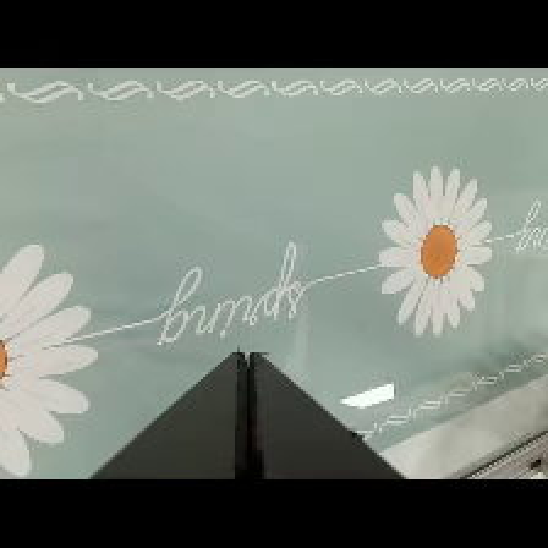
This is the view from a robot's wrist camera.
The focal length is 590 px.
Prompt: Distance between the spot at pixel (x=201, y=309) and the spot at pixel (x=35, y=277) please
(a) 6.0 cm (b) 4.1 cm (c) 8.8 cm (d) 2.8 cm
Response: (c)

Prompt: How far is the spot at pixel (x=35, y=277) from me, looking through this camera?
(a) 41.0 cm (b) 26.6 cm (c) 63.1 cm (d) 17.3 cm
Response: (b)

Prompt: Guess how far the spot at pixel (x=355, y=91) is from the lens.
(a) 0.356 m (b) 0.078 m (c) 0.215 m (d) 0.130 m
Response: (a)

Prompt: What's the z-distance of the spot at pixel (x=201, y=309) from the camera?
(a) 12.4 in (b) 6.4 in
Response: (a)

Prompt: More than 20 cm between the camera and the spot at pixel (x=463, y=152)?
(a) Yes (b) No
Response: (a)

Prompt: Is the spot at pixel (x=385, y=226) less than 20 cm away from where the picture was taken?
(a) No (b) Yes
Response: (a)

